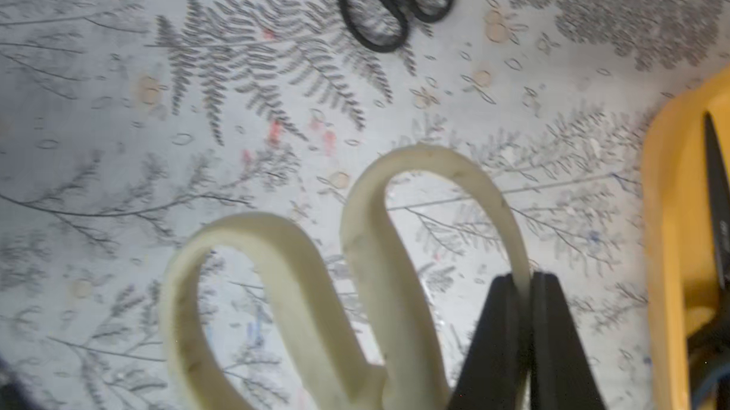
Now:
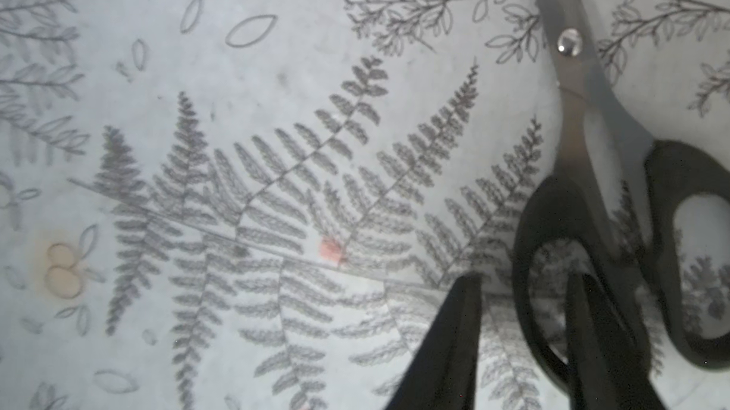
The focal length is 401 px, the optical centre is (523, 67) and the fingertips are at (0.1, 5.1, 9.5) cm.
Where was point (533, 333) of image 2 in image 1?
[358, 34]
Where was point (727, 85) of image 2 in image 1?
out of view
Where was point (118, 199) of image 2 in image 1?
[167, 46]
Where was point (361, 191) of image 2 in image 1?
[273, 2]
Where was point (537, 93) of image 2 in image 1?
out of view
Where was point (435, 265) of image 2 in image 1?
[315, 23]
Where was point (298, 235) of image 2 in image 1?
[251, 32]
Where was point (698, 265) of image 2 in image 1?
out of view
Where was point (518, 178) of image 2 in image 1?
out of view
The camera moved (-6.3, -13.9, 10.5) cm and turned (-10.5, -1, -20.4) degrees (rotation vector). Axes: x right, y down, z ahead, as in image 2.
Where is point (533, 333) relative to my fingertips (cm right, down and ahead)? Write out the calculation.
Match in image 1: (358, 34)
Lens distortion: small
Without the rotation = (358, 34) rotated by (10.5, 1, 20.4) degrees = (395, -97)
Shift in y = -97 − 333 = -430 px
Pixels from centre = -97 − 67 = -164 px
Depth = (focal length × move down − pixels from centre × move ahead) ÷ shift = (401 × (-13.9) − (-164) × 10.5) ÷ (-430) = (-5573.9 − (-1722)) ÷ (-430) = -3851.9 ÷ (-430) = 9.0 cm
Right of the camera ≈ 0.2 cm
Down from the camera ≈ 5.5 cm
Offset = (right, down, depth) − fingertips = (0.2, 5.5, 9.0) − (0.1, 5.1, 9.5) = (0.1, 0.4, -0.5) cm
Would closing now pinch that exact spot? yes
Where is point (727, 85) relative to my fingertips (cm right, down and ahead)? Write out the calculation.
Match in image 1: out of view, so can't triangulate
Depth ≈ 9.1 cm
Right of the camera = (x − centre x) × depth ÷ focal length = (727 − 523) × 9.1 ÷ 401 = 4.6 cm
Down from the camera = (y − centre y) × depth ÷ focal length = (85 − 67) × 9.1 ÷ 401 = 0.4 cm
Offset = (right, down, depth) − fingertips = (4.6, 0.4, 9.1) − (0.1, 5.1, 9.5) = (4.5, -4.7, -0.4) cm
Would closing now pinch that exact spot? no
